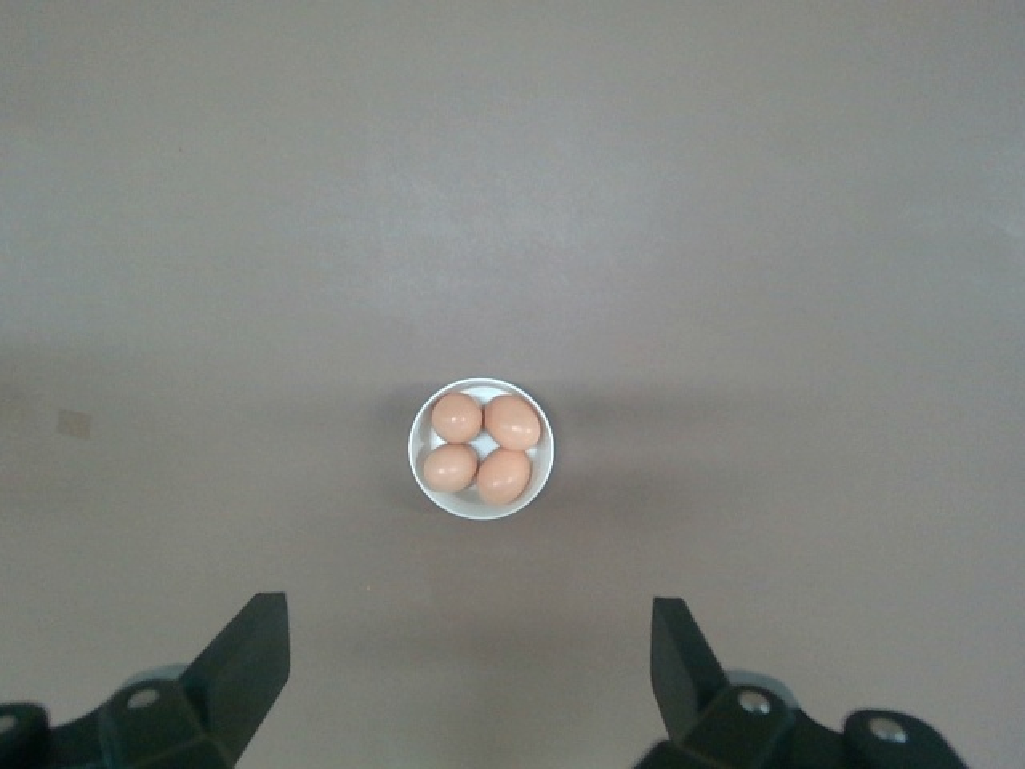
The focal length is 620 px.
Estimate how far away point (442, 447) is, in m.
0.51
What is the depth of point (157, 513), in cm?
56.5
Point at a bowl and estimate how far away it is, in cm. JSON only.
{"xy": [465, 503], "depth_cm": 52.1}
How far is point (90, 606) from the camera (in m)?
0.58
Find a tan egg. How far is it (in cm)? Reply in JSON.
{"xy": [503, 473], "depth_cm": 51.1}
